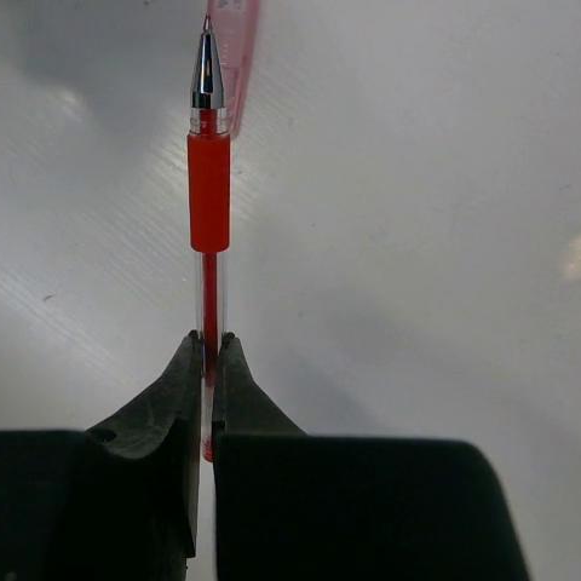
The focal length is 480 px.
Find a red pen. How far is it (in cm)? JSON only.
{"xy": [208, 138], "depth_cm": 11.7}
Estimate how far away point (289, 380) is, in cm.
27.8
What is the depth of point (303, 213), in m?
0.271
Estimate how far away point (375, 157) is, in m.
0.266
